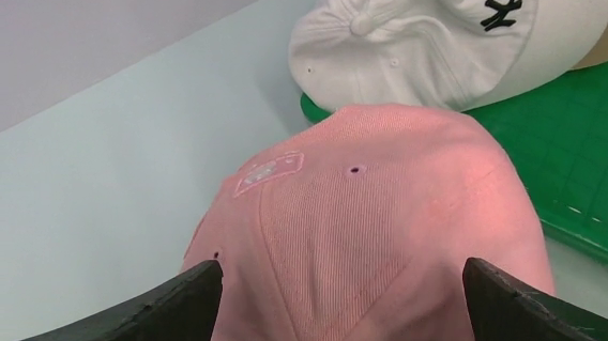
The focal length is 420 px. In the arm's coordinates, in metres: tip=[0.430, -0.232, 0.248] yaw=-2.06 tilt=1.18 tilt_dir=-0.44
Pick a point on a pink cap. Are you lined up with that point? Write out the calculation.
Pink cap: at (344, 233)
Spot straight below the gripper: (340, 269)
Error right in the picture ≈ 0.002 m
Error up in the picture ≈ 0.013 m
Picture right, in the arm's axes = (cos(yaw), sin(yaw)) = (cos(-2.06), sin(-2.06)) = (-0.470, -0.883)
Picture up, in the arm's axes = (-sin(yaw), cos(yaw)) = (0.883, -0.470)
Move = error right × picture right + error up × picture up = 0.002 × (-0.470, -0.883) + 0.013 × (0.883, -0.470) = (0.011, -0.008) m
Target = tip + move = (0.430, -0.232) + (0.011, -0.008) = (0.441, -0.240) m
Distance to move = √(0.011² + (-0.008)²) = 0.014 m
Lined up (within 0.02 m)? 0.014 < 0.02, so yes
